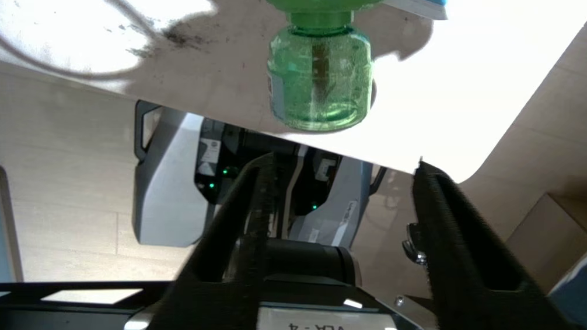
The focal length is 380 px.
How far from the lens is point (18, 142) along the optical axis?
1.126 metres

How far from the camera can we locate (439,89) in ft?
0.851

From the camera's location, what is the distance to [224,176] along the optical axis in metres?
0.869

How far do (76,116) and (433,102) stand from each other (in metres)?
1.089

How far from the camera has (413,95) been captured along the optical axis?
26.0 centimetres

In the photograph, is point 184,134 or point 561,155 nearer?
point 184,134

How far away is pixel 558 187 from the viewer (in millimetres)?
1350

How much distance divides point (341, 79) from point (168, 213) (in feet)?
2.540

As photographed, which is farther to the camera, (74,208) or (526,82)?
(74,208)

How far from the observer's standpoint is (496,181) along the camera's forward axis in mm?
1308

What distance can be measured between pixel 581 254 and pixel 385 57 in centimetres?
120.6

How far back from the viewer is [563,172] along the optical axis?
1.309m

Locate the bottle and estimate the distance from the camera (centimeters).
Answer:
[320,80], 14.6 centimeters

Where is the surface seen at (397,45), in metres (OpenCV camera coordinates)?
(0.066, -0.076, 0.239)

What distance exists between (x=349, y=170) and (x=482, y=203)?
0.769 meters

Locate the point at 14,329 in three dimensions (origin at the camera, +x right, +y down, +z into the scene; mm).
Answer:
(-243, 144, 335)

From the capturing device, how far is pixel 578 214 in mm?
1194

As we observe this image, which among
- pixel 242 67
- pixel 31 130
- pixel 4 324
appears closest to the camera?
pixel 242 67
